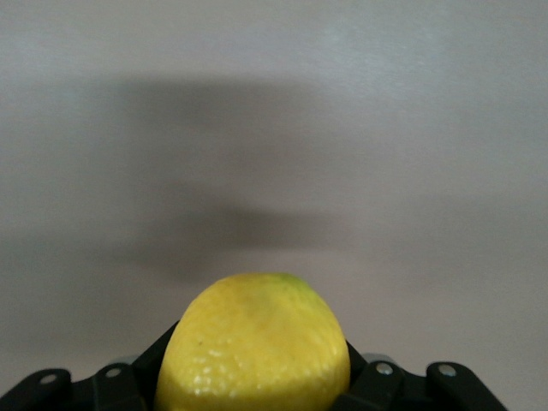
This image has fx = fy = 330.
At what distance from the camera does the surface at [90, 110] appear? A rough figure will do.

Approximately 24 centimeters.

If I'm looking through this camera, how far away is the surface at [390, 53]? A rough figure will do.

Approximately 22 centimeters.

Who's farther from the camera here, the surface at [145, 310] or the surface at [285, 101]?

The surface at [145, 310].

In this photo, does the surface at [392, 388] lie less than 4.6 centimeters from the point the shot was taken from? Answer yes or no.

No.

Relative to the camera, is the surface at [266, 287] farther off than the surface at [230, 267]? Answer yes or no.

No.

How much distance lies between the surface at [266, 287] and the surface at [145, 310], point to point? A rough figure will do.

Approximately 22 centimeters.

What is the Euclidean distance between the surface at [90, 110] and the surface at [392, 388]? A rough figure will do.

Approximately 26 centimeters.

